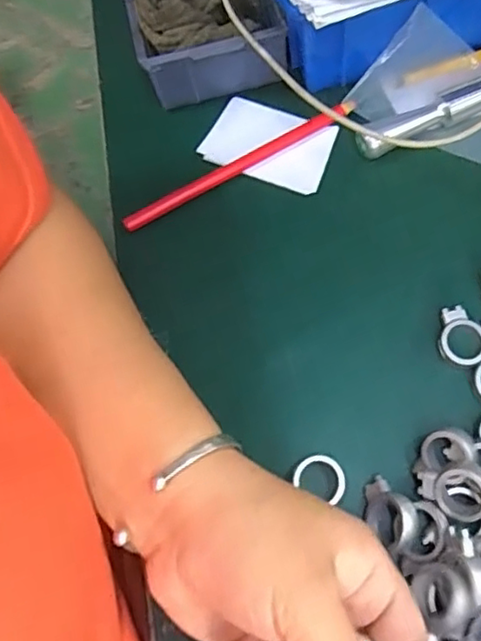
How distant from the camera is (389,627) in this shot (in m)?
0.242

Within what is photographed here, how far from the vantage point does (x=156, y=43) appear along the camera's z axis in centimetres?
35.8

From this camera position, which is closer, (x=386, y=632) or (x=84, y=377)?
(x=386, y=632)

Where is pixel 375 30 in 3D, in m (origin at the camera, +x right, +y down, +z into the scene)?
(0.085, -0.185, 0.349)

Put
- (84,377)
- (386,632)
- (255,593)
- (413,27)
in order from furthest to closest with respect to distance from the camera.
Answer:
1. (413,27)
2. (84,377)
3. (386,632)
4. (255,593)

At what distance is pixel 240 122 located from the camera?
0.395 m

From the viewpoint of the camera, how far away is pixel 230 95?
403 millimetres

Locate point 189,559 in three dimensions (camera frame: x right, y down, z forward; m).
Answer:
(-0.016, 0.083, 0.235)

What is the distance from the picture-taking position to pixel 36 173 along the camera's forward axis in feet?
0.931

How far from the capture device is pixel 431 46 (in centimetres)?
36.1

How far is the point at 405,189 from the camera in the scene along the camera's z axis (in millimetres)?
364

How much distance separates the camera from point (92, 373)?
26.9 centimetres

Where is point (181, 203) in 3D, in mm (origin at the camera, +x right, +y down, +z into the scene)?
(-36, -75, 376)

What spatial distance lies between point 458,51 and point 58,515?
13.96 inches

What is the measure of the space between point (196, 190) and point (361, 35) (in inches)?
5.71

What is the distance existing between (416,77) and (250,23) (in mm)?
120

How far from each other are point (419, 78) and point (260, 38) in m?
0.116

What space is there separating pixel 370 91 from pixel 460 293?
14.7 cm

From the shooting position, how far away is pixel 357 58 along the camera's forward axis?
0.371 m

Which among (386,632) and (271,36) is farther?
(271,36)

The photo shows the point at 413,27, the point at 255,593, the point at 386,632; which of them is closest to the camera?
the point at 255,593

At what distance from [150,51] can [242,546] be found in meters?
0.287

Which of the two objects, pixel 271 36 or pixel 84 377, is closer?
pixel 84 377
